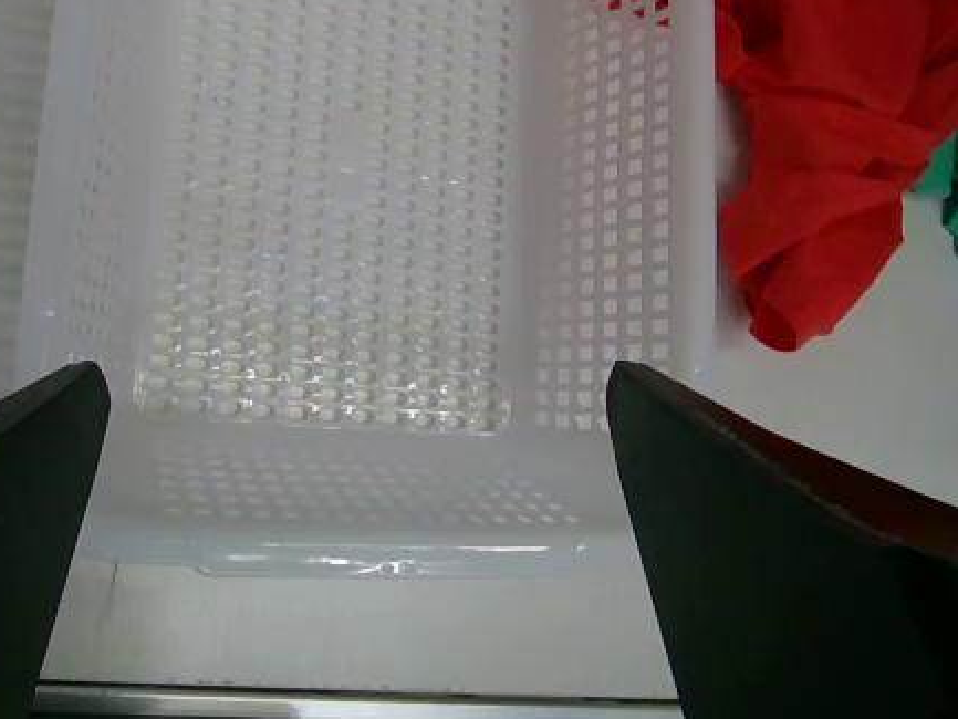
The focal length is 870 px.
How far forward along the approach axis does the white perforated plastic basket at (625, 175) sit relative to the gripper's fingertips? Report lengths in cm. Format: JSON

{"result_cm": 20.2}

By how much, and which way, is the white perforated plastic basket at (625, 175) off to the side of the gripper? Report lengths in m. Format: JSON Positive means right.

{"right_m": 0.119}

